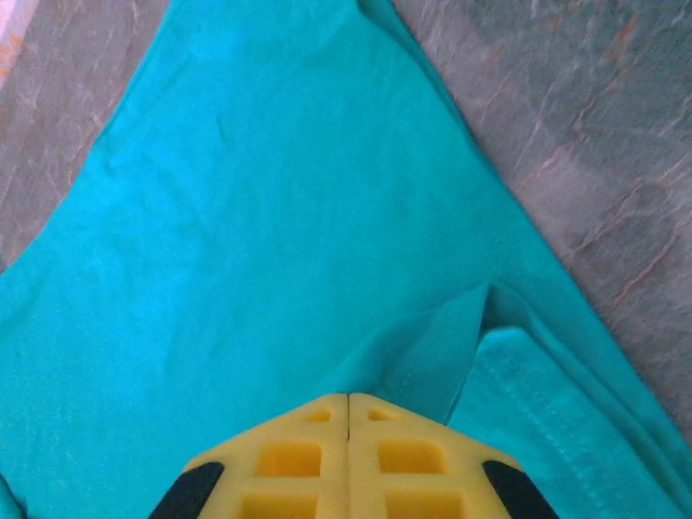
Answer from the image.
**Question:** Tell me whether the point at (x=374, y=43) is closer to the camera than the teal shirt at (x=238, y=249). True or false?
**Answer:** true

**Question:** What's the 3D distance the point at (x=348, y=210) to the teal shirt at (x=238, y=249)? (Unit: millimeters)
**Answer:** 62 millimeters

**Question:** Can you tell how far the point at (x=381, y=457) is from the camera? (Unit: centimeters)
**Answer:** 6.7 centimeters

